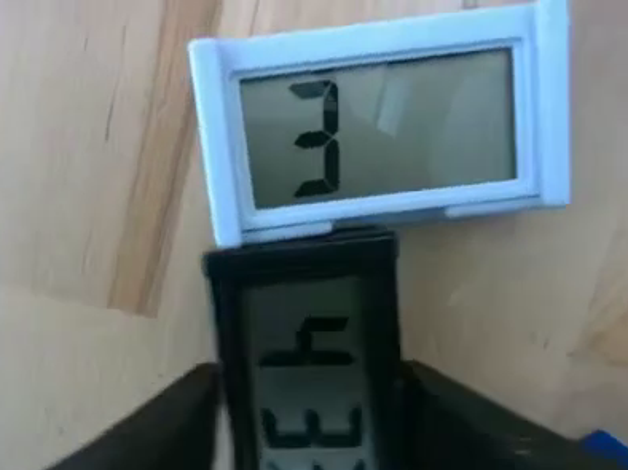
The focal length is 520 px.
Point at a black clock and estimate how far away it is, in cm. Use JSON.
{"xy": [303, 292], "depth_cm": 8.6}
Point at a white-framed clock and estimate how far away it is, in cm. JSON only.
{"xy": [389, 120], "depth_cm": 8.8}
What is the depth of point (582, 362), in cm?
11.0
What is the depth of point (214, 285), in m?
0.09
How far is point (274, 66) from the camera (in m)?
0.09
